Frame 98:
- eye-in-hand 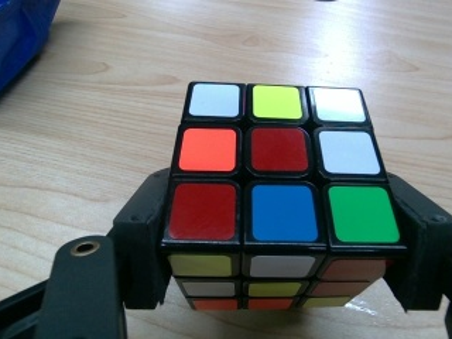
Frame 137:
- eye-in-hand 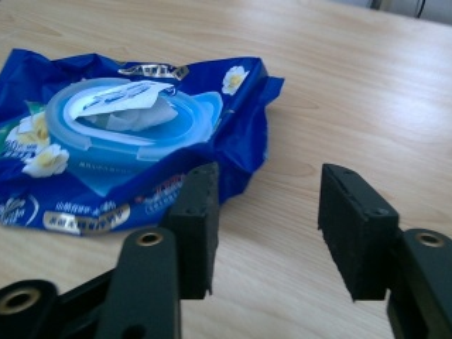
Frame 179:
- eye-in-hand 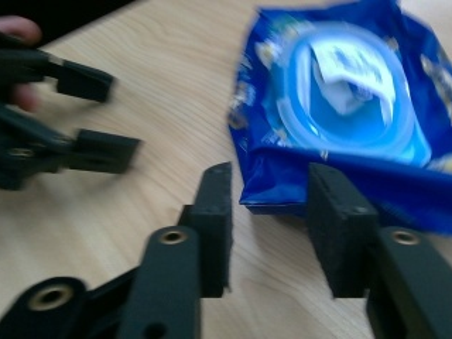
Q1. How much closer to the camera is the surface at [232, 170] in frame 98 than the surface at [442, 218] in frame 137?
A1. 4.1 in

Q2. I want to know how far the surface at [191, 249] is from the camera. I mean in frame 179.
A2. about 2.6 in

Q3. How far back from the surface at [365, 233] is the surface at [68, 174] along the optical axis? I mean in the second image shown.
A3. about 4.5 in

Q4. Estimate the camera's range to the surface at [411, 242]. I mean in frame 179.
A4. about 2.6 in

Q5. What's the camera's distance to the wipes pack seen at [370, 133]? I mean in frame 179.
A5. about 6.2 in

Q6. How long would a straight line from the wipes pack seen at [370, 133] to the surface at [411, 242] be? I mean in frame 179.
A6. about 4.1 in

